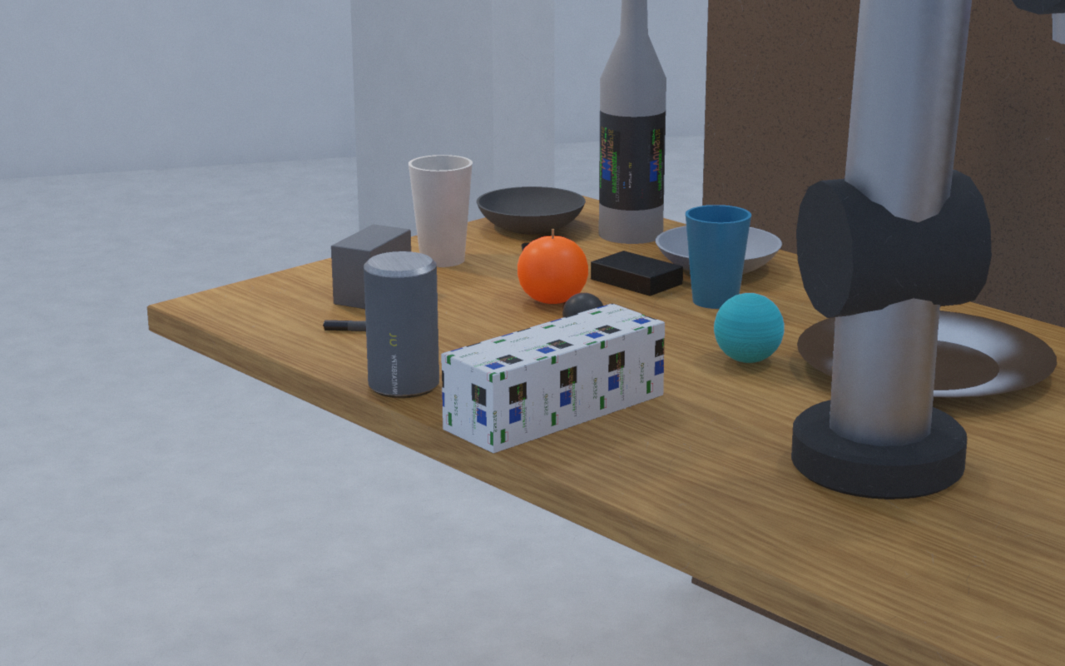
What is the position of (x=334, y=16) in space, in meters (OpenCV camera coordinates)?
(-0.540, -0.865, 4.977)

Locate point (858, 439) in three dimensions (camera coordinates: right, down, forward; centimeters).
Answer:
(26.3, 8.6, 147.2)

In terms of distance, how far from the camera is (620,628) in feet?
8.46

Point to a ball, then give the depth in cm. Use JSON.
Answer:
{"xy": [749, 327], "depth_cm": 170.5}

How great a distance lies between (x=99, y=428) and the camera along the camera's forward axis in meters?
3.28

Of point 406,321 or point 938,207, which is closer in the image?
point 938,207

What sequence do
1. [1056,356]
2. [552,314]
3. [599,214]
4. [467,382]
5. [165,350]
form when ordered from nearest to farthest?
[467,382], [1056,356], [552,314], [599,214], [165,350]

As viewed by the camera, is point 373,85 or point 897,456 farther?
point 373,85

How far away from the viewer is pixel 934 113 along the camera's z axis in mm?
1369

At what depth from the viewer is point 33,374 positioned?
139.10 inches

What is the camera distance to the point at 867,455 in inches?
57.04

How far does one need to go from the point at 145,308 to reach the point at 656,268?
2.17 metres

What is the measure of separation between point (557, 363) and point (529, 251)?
1.117 feet

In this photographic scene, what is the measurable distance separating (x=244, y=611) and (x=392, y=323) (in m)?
1.12

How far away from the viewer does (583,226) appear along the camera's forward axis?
7.140 feet

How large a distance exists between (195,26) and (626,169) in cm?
306.0

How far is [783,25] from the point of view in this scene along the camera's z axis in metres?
2.33

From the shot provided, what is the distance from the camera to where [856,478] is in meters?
1.45
